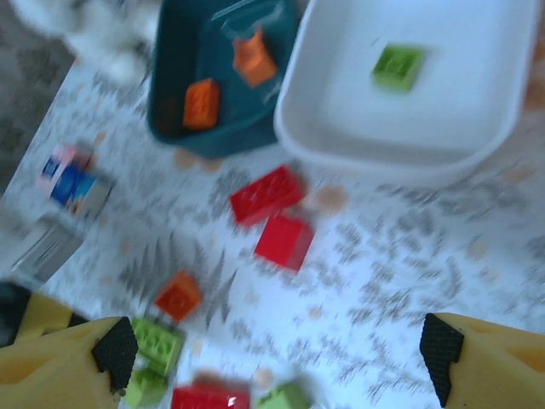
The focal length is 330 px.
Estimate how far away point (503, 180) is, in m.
0.245
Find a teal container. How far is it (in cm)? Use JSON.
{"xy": [197, 31], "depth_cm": 43.3}
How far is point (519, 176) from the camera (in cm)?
24.1
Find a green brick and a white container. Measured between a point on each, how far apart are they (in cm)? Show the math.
Green brick: pixel (396, 70), depth ≈ 28.0 cm
White container: pixel (427, 136), depth ≈ 27.6 cm
Gap across the image ≈ 6.2 cm
Depth gap = 28.0 - 27.6 = 0.4 cm
Straight-line distance = sqrt(gap across the image^2 + depth gap^2) = sqrt(6.2^2 + 0.4^2) = 6.2 cm
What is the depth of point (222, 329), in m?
0.304
